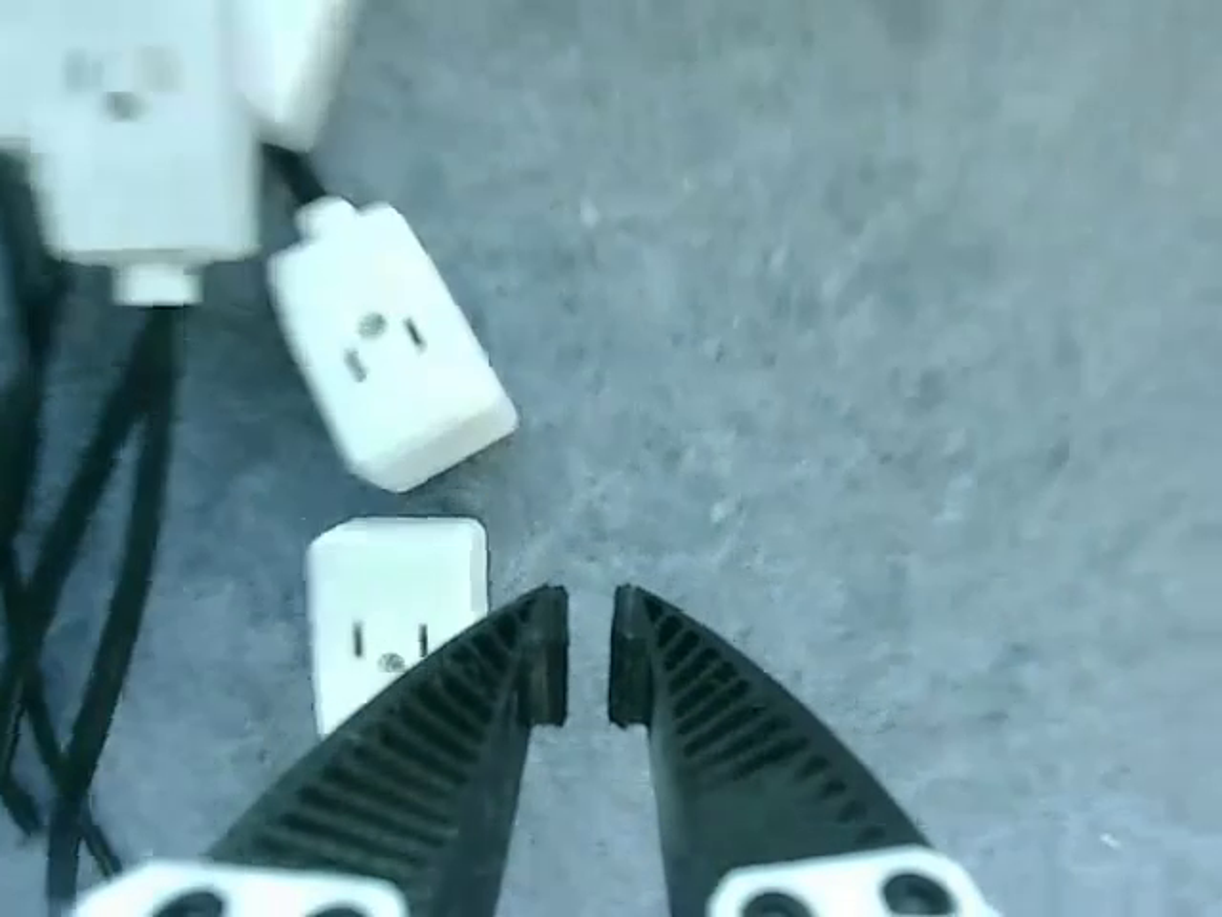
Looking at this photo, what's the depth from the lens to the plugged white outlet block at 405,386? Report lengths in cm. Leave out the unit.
16.6
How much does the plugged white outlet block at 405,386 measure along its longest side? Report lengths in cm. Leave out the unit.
6.4
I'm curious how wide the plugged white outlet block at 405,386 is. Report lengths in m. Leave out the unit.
0.032
